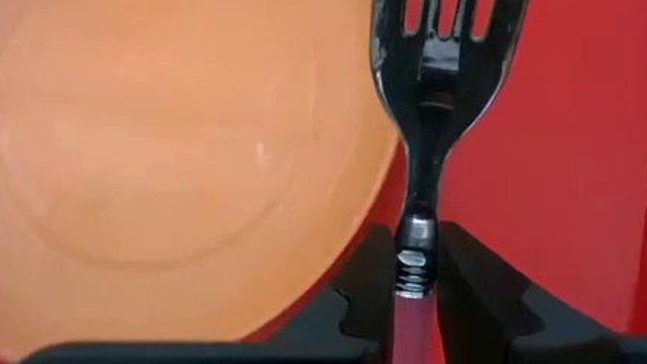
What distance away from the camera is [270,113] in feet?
0.729

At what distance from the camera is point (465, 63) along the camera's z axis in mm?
86

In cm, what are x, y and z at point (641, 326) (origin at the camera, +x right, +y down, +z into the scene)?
(13.1, 6.0, 18.7)

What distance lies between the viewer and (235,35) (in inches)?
9.15

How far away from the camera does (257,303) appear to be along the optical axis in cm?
18.6

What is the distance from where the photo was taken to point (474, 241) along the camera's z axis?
0.091 meters

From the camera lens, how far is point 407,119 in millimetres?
88

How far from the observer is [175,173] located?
0.755 ft

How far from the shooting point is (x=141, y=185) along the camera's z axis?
232mm

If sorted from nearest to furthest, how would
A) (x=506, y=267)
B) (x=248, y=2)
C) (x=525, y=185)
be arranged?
1. (x=506, y=267)
2. (x=525, y=185)
3. (x=248, y=2)

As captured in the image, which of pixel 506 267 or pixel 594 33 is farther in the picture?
pixel 594 33

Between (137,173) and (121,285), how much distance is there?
52 millimetres

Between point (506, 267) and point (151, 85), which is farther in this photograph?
point (151, 85)

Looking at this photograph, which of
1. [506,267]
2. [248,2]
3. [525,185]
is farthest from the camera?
[248,2]

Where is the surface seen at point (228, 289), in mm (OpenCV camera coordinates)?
(-38, 43, 196)

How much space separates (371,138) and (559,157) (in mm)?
88

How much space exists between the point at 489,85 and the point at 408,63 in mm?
16

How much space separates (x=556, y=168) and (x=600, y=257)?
43 mm

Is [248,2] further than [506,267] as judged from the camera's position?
Yes

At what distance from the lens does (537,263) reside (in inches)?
7.96

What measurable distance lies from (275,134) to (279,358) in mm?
188

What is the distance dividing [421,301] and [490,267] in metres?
0.020

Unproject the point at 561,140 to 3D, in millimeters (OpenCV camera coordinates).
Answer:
(108, -19, 206)
